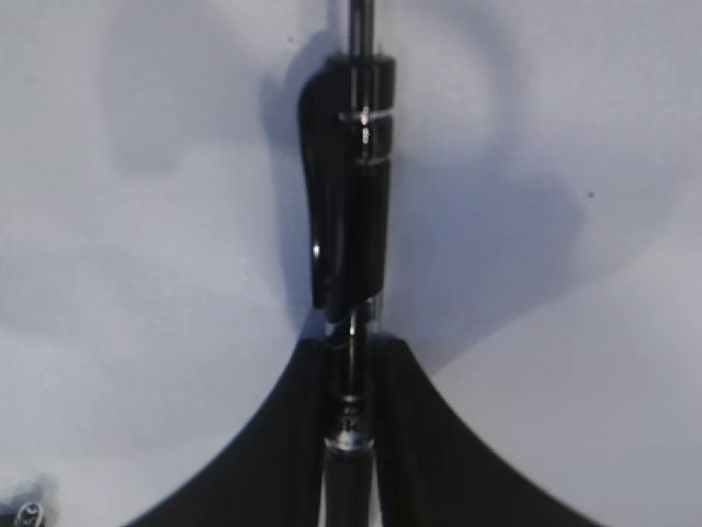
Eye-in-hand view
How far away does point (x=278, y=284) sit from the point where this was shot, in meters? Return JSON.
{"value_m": 0.108}
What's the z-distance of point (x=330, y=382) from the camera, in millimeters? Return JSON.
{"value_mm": 107}
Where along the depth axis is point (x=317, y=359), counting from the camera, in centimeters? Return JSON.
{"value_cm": 10.5}
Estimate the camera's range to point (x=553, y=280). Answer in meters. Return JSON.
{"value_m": 0.110}
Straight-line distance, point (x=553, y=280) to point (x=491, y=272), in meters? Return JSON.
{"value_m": 0.013}
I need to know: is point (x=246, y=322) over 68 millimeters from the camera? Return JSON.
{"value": true}
